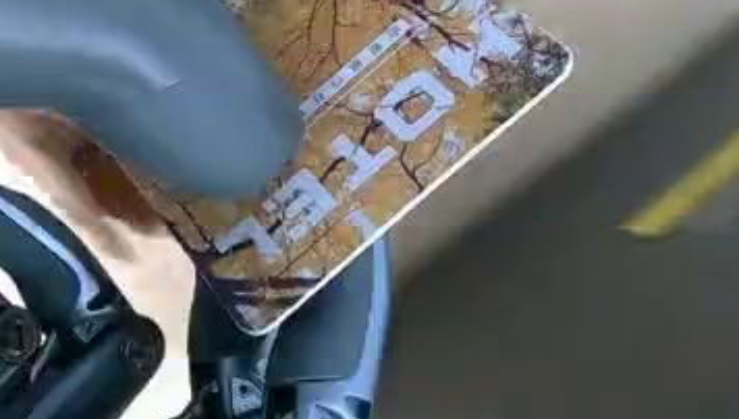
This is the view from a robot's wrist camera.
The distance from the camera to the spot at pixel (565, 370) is 12 in.
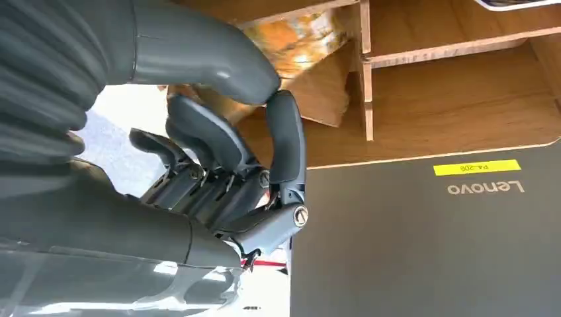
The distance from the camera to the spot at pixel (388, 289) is 9 in.
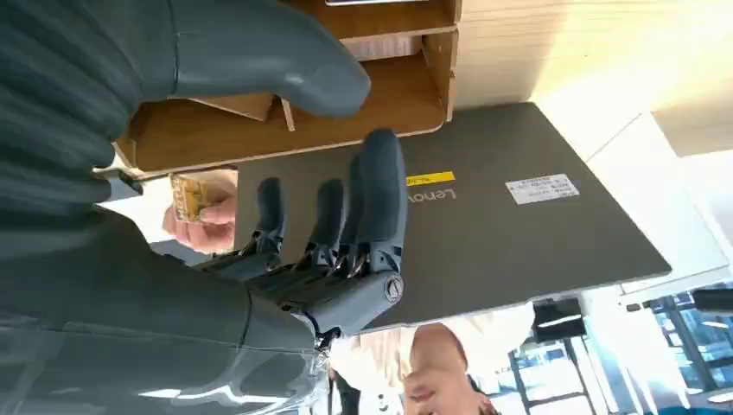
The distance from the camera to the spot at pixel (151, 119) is 9 in.
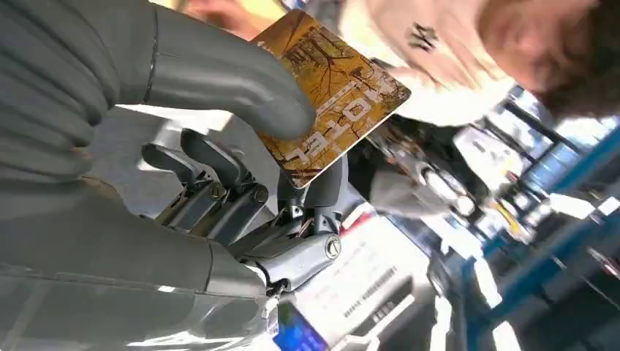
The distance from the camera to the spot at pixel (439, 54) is 29 in.
